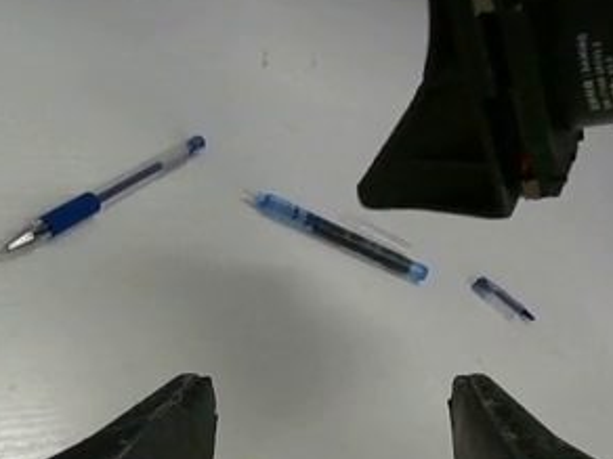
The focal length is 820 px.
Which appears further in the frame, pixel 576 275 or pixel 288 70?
pixel 576 275

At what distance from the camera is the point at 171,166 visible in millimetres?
425

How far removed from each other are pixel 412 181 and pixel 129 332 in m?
0.14

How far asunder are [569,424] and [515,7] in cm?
29.5

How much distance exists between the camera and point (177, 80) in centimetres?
46.8

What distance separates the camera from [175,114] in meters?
0.45

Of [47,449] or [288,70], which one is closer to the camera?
[47,449]

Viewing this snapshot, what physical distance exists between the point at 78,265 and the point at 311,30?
289 millimetres

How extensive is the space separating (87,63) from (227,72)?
9.2cm

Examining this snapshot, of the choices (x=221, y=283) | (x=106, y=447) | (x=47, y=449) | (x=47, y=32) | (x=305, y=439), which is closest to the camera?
(x=106, y=447)

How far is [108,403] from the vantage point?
32.8 cm

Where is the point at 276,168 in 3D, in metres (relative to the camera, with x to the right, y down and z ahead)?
(-0.017, -0.034, 0.473)

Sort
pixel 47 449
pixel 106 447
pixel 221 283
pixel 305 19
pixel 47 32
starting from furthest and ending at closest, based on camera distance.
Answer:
pixel 305 19, pixel 47 32, pixel 221 283, pixel 47 449, pixel 106 447

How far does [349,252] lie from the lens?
1.531 ft

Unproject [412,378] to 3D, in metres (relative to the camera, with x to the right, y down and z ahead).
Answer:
(0.057, 0.080, 0.435)

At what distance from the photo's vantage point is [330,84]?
0.55 metres

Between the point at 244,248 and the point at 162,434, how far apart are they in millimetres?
308

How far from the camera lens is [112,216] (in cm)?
38.6

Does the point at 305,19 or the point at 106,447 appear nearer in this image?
the point at 106,447

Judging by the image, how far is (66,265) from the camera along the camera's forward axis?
356mm

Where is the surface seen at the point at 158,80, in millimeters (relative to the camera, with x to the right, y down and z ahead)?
(-79, -80, 459)

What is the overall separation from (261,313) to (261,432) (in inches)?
2.54

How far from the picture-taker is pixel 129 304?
362 mm
